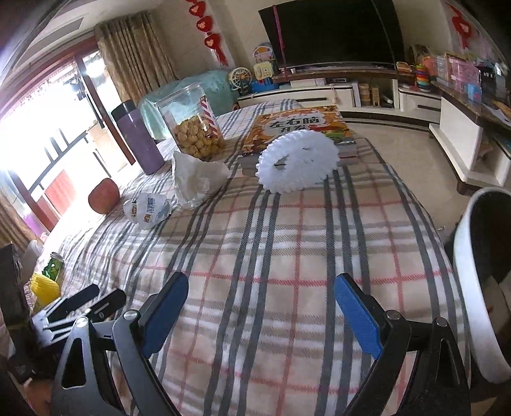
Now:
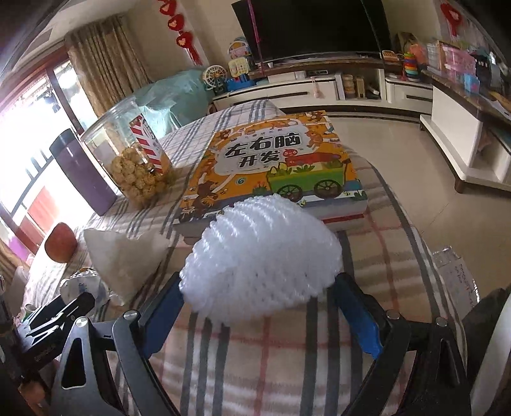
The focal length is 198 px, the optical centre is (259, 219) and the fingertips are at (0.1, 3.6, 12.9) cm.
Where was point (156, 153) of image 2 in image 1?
[214, 123]
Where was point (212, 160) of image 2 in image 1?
[260, 129]
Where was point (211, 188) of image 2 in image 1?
[263, 141]
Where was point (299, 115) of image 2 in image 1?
[318, 107]
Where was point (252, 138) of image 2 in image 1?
[287, 119]
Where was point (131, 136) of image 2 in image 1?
[198, 108]
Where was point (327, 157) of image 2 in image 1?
[335, 128]
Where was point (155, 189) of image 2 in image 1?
[210, 150]
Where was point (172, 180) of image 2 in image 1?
[223, 145]
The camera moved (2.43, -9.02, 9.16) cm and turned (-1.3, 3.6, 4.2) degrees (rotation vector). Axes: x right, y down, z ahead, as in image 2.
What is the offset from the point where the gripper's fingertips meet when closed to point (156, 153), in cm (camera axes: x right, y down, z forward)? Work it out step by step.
In image 1: (214, 123)
Lens distortion: too large to triangulate
Depth by eye ≈ 24.1 cm
Right of the camera ≈ -14.6 cm
Down from the camera ≈ -9.3 cm
Offset = (right, down, depth) − fingertips = (-14.6, -9.3, 24.1) − (0.1, 3.6, 12.9) = (-14.7, -12.9, 11.2) cm
Would closing now pinch that exact spot? no
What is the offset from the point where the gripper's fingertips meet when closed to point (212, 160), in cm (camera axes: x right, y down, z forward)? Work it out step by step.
In image 1: (260, 129)
Lens distortion: too large to triangulate
Depth by eye ≈ 21.2 cm
Right of the camera ≈ -5.3 cm
Down from the camera ≈ -6.6 cm
Offset = (right, down, depth) − fingertips = (-5.3, -6.6, 21.2) − (0.1, 3.6, 12.9) = (-5.4, -10.2, 8.3) cm
Would closing now pinch that exact spot? no
